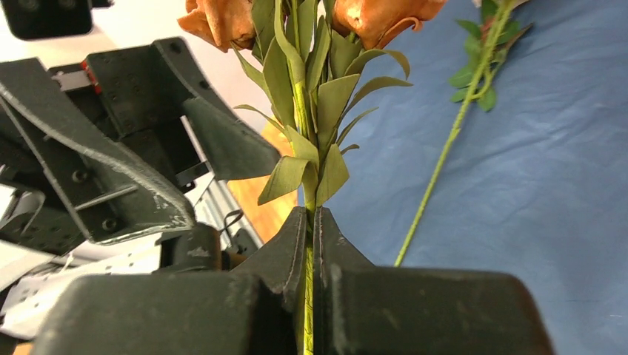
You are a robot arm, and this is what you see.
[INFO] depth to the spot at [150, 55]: 20.6 cm.
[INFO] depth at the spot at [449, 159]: 34.9 cm.
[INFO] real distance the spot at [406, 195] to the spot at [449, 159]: 6.2 cm.
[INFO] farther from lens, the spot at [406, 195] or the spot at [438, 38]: The spot at [438, 38].
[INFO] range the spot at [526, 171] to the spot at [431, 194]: 9.2 cm.
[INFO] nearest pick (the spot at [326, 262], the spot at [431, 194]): The spot at [326, 262].
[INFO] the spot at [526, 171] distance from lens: 29.2 cm.
